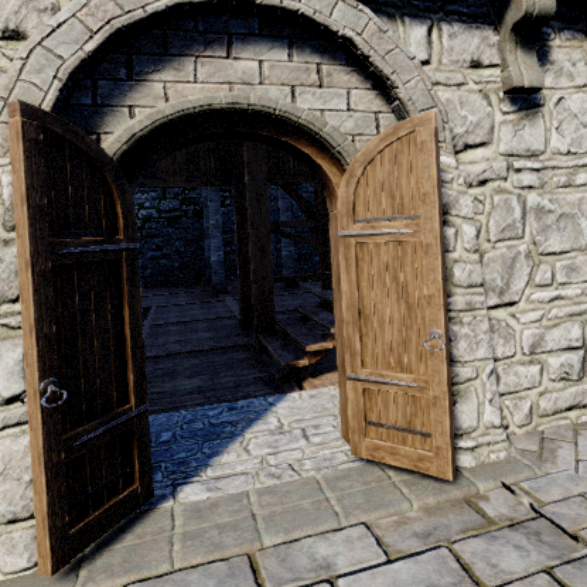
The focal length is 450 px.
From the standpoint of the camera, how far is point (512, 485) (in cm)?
346

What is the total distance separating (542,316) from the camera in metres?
4.12

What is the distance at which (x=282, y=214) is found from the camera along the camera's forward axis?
15.7 metres

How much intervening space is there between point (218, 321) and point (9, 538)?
7.82m

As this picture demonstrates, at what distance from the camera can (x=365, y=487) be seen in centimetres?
355

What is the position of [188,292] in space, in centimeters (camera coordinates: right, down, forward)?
(-375, -16, 1681)

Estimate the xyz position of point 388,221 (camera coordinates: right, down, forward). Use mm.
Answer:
(728, -562, 3359)

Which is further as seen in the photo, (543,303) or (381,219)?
(543,303)

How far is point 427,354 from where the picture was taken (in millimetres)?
3315

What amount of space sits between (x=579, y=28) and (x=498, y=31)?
0.93m

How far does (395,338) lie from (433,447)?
0.81 m

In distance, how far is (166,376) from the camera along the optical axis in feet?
22.4

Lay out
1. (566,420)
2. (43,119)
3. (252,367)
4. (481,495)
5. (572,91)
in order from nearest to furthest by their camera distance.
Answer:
(43,119), (481,495), (572,91), (566,420), (252,367)

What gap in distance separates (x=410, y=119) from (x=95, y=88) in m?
2.24

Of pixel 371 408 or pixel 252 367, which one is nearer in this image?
pixel 371 408

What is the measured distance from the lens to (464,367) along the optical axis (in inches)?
144

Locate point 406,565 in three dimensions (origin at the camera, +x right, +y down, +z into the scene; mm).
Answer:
(667, 1545, 2799)

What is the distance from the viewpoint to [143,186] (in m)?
8.86

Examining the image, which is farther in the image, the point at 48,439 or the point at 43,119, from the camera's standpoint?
the point at 48,439

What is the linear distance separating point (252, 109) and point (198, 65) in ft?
1.66

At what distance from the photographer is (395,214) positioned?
10.9 ft

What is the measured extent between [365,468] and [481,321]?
151 centimetres

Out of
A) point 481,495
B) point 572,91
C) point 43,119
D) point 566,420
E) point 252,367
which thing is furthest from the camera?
point 252,367
